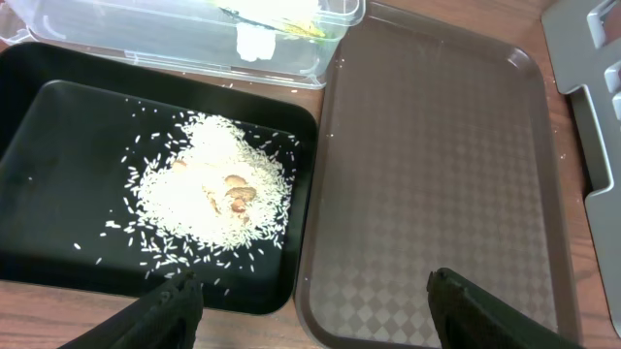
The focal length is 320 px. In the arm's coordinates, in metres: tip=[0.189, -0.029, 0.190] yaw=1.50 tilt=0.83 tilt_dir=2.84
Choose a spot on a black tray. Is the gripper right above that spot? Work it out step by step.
Black tray: pixel (58, 194)
Spot straight below the gripper: (257, 288)
Gap right in the image ≈ -0.173 m
Gap up in the image ≈ 0.073 m
Image right, in the arm's axes = (cos(yaw), sin(yaw)) = (cos(1.50), sin(1.50)) = (0.071, 0.997)
Image up, in the arm's axes = (-sin(yaw), cos(yaw)) = (-0.997, 0.071)
Move = gap right × image right + gap up × image up = -0.173 × (0.071, 0.997) + 0.073 × (-0.997, 0.071) = (-0.085, -0.167) m
Goal = tip + move = (0.189, -0.029) + (-0.085, -0.167) = (0.104, -0.196) m
Length of the move = √((-0.085)² + (-0.167)²) = 0.187 m
Lined up (within 0.02 m)? 0.187 ≥ 0.02, so no
